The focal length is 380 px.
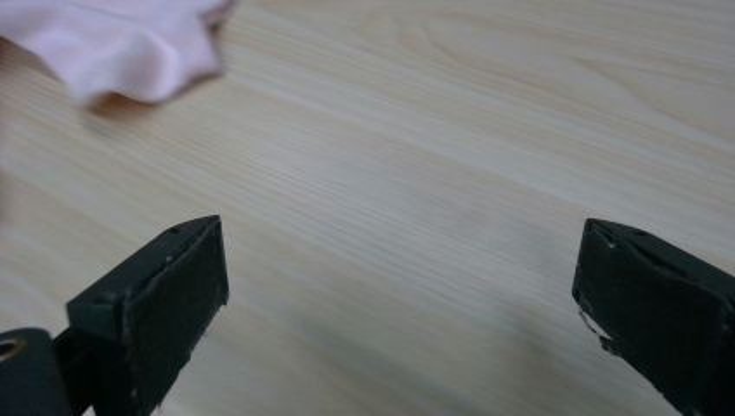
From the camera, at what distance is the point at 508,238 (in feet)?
0.413

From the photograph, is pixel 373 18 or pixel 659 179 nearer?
pixel 659 179

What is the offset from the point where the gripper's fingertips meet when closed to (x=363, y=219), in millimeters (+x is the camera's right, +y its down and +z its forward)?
(-10, -2, 22)

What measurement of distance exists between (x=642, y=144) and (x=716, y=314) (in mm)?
104

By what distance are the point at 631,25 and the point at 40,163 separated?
0.873 feet

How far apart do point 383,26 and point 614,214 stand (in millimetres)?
129

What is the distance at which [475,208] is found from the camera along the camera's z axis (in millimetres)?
132

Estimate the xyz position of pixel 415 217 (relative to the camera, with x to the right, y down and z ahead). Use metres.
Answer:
(0.017, 0.004, 0.133)

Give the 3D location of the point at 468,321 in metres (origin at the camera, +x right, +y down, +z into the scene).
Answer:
(0.031, 0.035, 0.115)

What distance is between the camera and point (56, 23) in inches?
7.36

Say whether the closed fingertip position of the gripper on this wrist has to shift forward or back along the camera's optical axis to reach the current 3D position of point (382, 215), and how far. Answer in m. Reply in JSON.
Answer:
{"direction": "forward", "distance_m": 0.022}

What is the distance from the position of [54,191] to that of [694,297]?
20.4 centimetres

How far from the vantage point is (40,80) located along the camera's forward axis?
7.39 inches

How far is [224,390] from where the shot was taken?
0.112m

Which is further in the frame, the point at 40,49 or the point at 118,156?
the point at 40,49

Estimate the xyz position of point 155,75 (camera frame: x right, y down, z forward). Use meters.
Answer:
(-0.097, -0.061, 0.172)

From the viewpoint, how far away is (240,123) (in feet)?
0.528

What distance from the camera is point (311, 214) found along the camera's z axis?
137 millimetres

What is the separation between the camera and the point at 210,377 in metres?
0.114

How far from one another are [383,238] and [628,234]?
0.072 m

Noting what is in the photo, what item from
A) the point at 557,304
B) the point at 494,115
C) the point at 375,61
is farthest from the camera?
the point at 375,61

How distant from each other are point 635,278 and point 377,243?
7.6 cm

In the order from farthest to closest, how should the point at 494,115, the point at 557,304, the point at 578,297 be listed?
the point at 494,115
the point at 557,304
the point at 578,297

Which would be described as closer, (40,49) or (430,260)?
(430,260)

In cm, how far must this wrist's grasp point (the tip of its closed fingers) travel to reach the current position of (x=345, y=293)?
2.8

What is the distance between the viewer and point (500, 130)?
5.78 inches

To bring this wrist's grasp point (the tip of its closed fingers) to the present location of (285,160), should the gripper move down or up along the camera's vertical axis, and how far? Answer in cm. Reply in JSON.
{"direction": "up", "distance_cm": 2.5}
